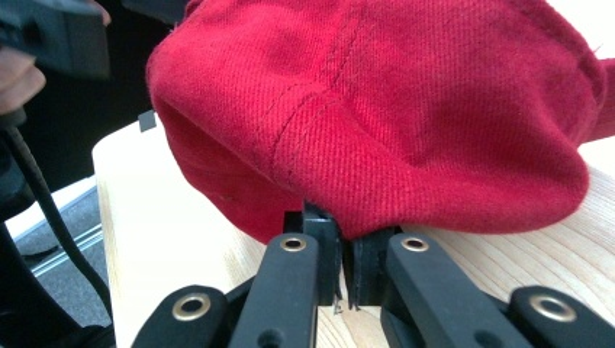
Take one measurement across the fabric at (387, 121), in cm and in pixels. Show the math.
Real span ≈ 15.1 cm
Opposite edges: (163, 121), (595, 121)
Span in pixels = 595 − 163 = 432 px
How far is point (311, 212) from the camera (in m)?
0.084
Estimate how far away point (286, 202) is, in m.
0.135
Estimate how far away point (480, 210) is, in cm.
8.6
